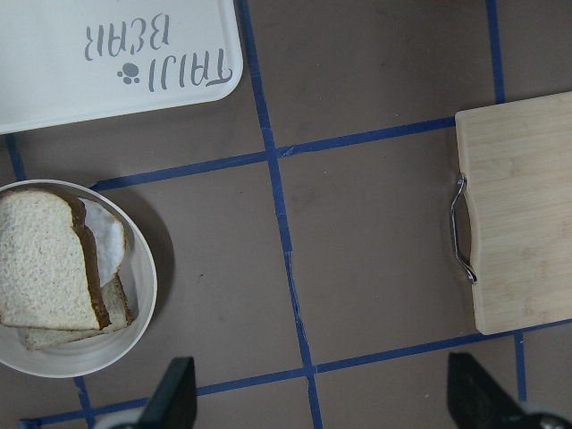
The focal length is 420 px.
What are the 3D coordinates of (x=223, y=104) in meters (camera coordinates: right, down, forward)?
(-0.062, -0.108, 0.405)

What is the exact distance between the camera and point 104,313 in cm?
39.1

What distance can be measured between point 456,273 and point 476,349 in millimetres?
94

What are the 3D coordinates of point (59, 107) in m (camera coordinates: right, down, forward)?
(-0.218, -0.102, 0.395)

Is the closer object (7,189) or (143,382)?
(7,189)

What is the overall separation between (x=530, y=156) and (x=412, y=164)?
0.12 m

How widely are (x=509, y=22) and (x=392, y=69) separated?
0.12 m

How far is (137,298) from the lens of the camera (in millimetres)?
423

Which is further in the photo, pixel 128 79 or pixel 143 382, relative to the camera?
pixel 143 382

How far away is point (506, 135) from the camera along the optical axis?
0.41 metres

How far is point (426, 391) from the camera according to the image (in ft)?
1.54

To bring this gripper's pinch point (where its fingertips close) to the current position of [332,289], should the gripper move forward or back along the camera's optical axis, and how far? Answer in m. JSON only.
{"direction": "forward", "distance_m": 0.282}

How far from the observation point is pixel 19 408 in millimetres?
447

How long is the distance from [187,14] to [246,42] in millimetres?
59

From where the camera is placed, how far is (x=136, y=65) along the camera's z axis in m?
0.39

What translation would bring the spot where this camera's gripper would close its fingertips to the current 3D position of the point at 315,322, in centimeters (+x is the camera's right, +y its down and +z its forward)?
(1.7, 5.8, 28.8)

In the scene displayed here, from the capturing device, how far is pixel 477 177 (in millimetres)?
414

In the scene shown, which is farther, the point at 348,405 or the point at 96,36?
the point at 348,405

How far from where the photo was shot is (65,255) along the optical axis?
1.229ft

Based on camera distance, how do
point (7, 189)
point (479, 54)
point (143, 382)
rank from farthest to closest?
point (143, 382), point (479, 54), point (7, 189)

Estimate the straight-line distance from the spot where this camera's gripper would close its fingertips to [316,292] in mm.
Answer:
284

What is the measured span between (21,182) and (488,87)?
45.8 centimetres

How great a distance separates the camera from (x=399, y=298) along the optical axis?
1.470 feet

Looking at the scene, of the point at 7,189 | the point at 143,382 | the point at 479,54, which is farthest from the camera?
the point at 143,382

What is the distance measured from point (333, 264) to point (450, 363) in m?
0.30

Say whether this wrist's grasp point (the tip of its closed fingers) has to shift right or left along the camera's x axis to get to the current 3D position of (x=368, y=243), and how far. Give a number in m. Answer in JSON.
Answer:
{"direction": "right", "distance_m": 0.073}

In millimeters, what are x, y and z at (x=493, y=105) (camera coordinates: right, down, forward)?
(208, -111, 419)
